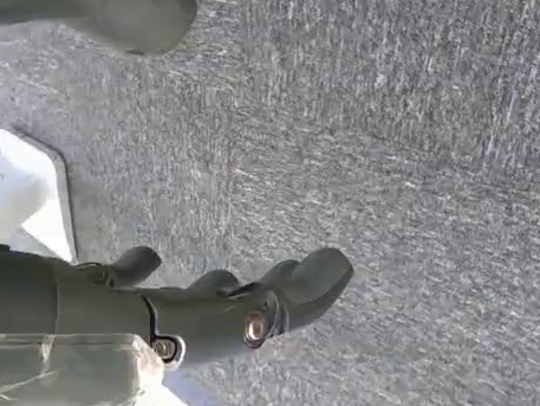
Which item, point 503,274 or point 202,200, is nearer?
point 503,274

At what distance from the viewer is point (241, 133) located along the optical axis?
78.9cm

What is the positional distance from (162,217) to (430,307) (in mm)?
529

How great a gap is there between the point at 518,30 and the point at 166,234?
0.704 metres

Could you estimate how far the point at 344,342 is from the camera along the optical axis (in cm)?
81.9

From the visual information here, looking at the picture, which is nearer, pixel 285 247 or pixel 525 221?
pixel 525 221

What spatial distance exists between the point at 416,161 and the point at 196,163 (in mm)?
390

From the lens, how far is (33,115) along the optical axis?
1185mm

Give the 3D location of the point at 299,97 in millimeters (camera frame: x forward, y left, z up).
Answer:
(700, -38, 142)

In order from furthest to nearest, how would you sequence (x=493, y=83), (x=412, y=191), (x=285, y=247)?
1. (x=285, y=247)
2. (x=412, y=191)
3. (x=493, y=83)

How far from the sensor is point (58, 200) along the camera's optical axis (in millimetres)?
1182

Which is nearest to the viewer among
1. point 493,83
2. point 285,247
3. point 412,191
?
point 493,83

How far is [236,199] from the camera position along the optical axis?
0.847m

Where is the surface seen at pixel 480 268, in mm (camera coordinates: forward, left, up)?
(634, -245, -77)

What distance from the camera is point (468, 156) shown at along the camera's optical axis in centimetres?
59.2

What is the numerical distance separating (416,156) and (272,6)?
0.267m

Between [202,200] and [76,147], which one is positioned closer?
[202,200]

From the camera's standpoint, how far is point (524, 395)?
2.187 ft

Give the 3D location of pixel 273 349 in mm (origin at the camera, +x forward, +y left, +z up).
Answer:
(933, -4, -266)

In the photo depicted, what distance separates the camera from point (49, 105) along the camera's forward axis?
1118mm

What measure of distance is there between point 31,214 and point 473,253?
987 millimetres

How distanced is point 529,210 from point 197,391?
84.6cm

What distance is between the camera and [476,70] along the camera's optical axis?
555 mm
